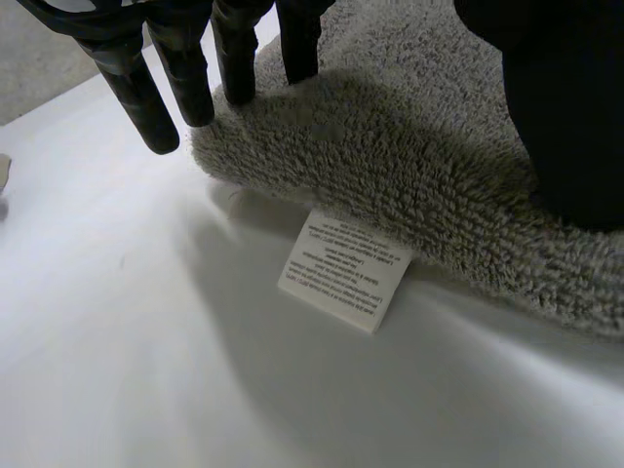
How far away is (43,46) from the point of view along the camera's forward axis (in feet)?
1.768

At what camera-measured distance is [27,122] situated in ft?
1.630

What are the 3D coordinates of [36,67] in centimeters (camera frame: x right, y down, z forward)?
(-39.8, -24.4, 54.6)

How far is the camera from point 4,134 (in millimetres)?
483

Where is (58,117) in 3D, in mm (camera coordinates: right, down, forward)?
(-307, -144, 456)

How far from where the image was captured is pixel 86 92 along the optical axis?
0.511 meters

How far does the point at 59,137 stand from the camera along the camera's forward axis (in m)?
0.387

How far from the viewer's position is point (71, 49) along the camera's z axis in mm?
557

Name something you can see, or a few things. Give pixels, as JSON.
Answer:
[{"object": "towel", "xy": [419, 146]}, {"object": "white care label", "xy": [343, 270]}]

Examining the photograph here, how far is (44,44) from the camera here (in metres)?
0.538

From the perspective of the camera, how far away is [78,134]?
0.373 meters

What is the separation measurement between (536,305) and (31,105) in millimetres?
694
